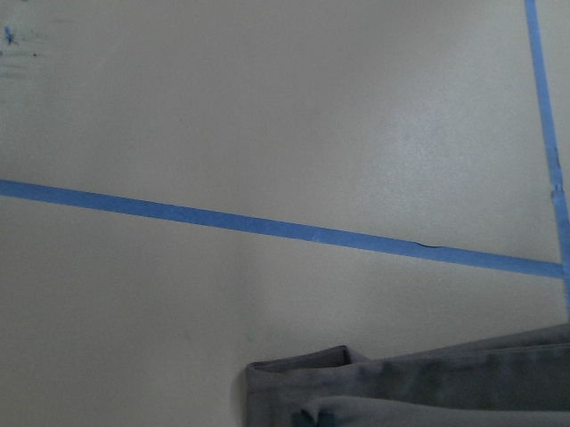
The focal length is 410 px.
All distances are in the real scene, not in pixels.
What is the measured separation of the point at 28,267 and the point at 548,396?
1.015 ft

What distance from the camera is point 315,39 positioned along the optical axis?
12.47 inches

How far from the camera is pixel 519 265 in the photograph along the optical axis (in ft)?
0.88

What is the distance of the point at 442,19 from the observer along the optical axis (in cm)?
33.8

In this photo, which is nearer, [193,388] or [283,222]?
[193,388]

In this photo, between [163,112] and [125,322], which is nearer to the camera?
[125,322]

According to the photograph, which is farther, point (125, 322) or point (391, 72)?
point (391, 72)

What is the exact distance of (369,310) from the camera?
0.813 feet

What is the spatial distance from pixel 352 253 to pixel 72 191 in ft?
0.58

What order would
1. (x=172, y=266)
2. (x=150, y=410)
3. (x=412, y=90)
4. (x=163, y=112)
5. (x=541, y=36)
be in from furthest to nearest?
(x=541, y=36), (x=412, y=90), (x=163, y=112), (x=172, y=266), (x=150, y=410)

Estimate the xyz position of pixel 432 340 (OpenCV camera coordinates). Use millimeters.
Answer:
(87, 74, 245)

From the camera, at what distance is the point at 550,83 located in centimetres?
32.5

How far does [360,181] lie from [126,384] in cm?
18.5

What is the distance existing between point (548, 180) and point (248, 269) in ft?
0.72

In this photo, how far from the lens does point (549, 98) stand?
32.0 centimetres

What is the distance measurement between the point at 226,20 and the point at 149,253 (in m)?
0.19

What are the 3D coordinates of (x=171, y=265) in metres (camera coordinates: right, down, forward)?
(-0.068, 0.030, 0.246)

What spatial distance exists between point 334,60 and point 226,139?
10.5 centimetres

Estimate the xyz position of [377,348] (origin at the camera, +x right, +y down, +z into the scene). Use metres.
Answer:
(0.053, 0.077, 0.240)

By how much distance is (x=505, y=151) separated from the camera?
29.9 cm

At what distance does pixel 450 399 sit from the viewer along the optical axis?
9.17 inches

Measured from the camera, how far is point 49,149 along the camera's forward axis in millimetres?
264

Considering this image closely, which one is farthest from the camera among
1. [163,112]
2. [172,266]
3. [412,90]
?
[412,90]
